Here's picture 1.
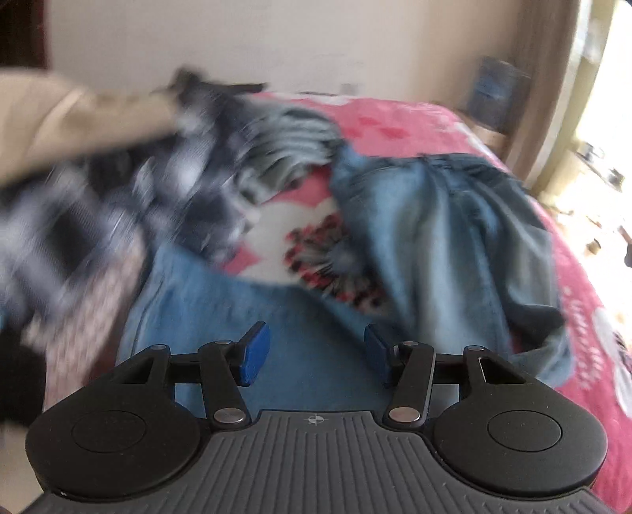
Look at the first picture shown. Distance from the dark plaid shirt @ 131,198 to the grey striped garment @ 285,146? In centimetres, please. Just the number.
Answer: 24.3
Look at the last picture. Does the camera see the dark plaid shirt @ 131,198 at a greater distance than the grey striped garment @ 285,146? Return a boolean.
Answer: False
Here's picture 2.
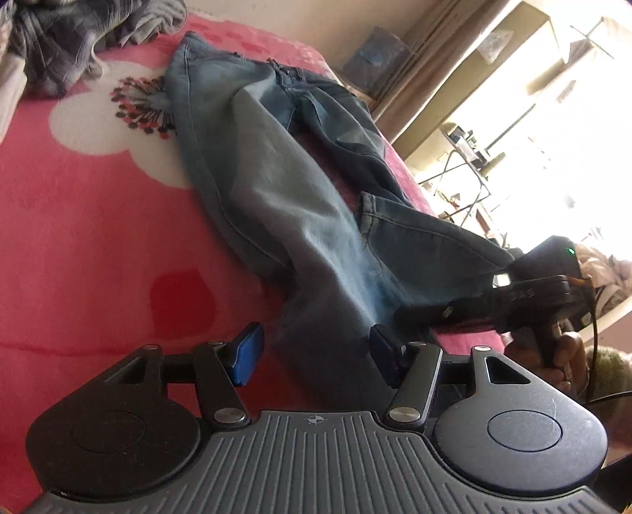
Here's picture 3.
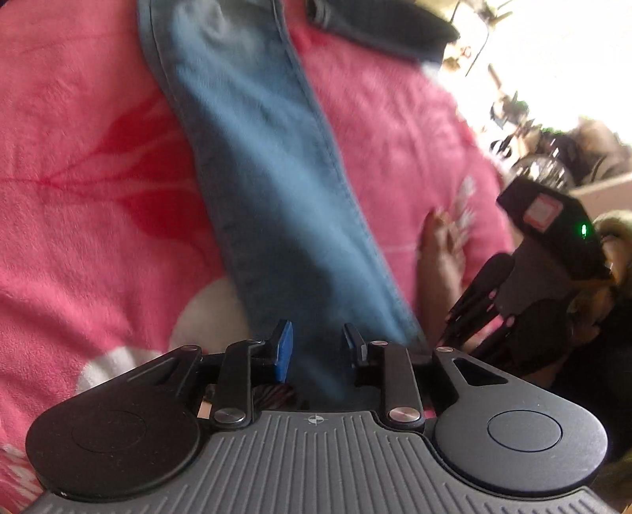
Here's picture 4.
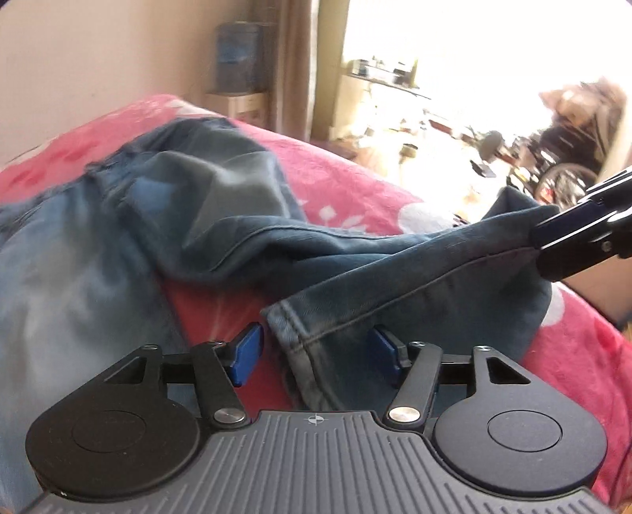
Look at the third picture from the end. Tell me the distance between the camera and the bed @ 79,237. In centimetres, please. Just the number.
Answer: 13.7
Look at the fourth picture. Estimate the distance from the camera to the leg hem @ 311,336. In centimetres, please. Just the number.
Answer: 14.1
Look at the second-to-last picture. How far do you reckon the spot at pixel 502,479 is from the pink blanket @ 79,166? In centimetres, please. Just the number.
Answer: 24.9
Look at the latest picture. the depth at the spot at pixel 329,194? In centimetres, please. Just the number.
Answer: 29.7
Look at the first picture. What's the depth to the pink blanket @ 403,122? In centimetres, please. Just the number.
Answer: 59.0
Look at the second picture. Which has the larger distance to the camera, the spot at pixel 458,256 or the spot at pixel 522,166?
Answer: spot at pixel 522,166
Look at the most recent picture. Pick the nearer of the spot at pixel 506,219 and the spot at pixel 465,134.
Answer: spot at pixel 506,219
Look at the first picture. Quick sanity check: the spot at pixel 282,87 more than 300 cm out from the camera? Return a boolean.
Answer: False
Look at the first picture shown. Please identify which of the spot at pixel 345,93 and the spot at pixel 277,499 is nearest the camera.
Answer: spot at pixel 277,499
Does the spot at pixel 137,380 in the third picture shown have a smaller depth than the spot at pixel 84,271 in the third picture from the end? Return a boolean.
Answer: True
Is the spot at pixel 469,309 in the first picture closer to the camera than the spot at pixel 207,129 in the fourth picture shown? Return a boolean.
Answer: True
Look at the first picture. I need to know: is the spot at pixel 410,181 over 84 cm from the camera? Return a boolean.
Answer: False
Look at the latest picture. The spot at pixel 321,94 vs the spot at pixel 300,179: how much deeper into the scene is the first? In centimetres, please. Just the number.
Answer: 125.4
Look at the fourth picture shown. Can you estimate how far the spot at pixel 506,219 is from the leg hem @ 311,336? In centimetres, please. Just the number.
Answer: 12.8
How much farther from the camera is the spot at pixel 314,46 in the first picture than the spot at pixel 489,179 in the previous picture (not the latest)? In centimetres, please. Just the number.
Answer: 81.2
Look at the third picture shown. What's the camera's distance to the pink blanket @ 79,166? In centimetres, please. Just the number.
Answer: 14.6
